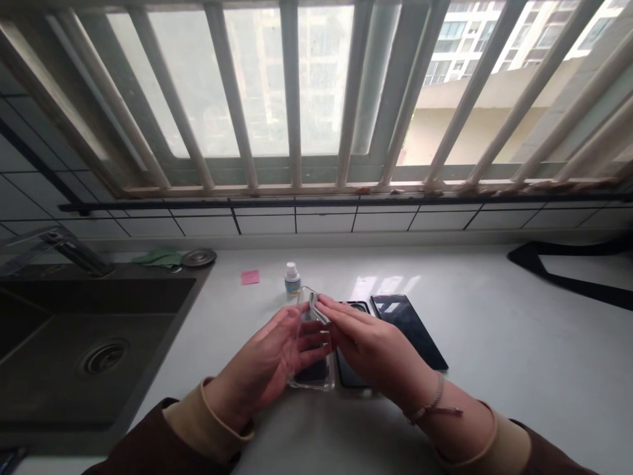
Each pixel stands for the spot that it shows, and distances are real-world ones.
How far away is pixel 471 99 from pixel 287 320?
0.55 meters

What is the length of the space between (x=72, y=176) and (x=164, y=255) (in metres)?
0.28

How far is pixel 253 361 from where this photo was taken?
22.4 centimetres

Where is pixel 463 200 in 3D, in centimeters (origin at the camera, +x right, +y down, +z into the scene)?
(34.0, -11.6, 52.6)

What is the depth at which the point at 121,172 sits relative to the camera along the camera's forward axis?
44.1 centimetres

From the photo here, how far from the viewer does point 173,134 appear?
4.41 metres

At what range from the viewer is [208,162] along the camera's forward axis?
1.410ft

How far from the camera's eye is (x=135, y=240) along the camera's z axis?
1.800ft

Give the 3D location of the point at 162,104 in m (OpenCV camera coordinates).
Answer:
(-2.659, -3.050, 3.447)

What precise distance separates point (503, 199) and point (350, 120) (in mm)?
428

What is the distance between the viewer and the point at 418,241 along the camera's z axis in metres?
0.60

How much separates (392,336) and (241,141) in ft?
1.59

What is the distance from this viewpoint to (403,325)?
39.2 centimetres

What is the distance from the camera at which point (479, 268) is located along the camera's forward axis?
552 millimetres

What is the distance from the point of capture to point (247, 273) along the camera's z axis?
19.30 inches

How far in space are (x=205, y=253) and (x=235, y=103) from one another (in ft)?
1.40

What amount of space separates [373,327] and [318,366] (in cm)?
10.8

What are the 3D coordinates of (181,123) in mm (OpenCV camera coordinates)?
(-246, -275, 365)
